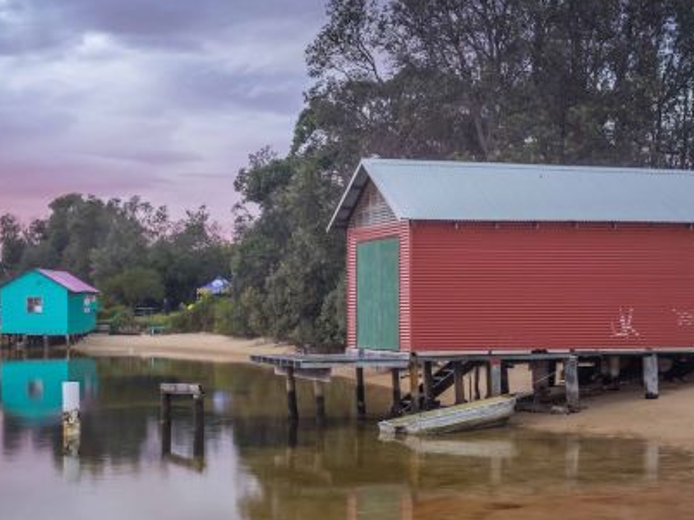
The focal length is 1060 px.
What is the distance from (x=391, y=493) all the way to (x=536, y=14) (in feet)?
112

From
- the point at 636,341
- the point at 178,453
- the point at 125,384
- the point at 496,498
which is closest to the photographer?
the point at 496,498

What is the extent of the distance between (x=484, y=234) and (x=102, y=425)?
10622 millimetres

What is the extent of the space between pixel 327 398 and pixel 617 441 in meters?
13.2

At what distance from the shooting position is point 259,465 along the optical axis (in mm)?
19922

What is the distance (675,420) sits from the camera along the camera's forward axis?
2334cm

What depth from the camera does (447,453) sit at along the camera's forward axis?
20.2 m

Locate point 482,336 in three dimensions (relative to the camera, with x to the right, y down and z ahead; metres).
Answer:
(3.10, 1.76, 24.46)

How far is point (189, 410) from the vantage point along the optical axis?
30.4m

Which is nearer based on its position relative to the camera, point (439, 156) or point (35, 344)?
point (439, 156)

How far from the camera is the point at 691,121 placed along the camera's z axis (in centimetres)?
4779

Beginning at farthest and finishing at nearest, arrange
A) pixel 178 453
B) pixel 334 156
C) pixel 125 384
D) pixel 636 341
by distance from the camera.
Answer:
pixel 334 156 → pixel 125 384 → pixel 636 341 → pixel 178 453

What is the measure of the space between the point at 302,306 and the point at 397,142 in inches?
325

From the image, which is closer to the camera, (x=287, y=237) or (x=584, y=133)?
(x=584, y=133)

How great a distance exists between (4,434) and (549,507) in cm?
1463

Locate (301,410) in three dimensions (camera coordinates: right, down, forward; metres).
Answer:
(-1.32, 4.32, 30.17)

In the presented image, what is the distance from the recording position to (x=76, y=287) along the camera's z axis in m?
63.2

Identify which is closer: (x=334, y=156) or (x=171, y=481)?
(x=171, y=481)

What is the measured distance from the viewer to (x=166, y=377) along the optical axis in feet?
140

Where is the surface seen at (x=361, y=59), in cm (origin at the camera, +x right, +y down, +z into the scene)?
(61, -879, 4752)

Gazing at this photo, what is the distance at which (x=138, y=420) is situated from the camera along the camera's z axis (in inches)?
1078

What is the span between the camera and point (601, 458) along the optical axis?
1926cm

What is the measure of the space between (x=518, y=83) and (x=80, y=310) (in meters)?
31.1
